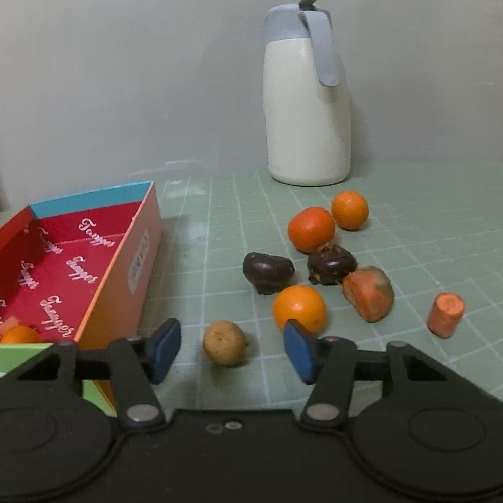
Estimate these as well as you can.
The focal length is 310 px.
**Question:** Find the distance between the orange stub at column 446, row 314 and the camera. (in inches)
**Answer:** Estimated at 5.8 in.

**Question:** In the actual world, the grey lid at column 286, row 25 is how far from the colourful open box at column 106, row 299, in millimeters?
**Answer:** Somewhere around 378 mm.

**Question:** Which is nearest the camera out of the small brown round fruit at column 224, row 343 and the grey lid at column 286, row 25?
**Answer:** The small brown round fruit is nearer.

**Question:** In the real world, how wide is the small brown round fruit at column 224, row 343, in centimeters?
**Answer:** Just about 2.5 cm.

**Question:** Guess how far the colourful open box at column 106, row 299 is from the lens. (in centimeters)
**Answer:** 14.9 cm.

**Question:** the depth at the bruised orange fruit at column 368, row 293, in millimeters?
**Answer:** Approximately 171 mm.

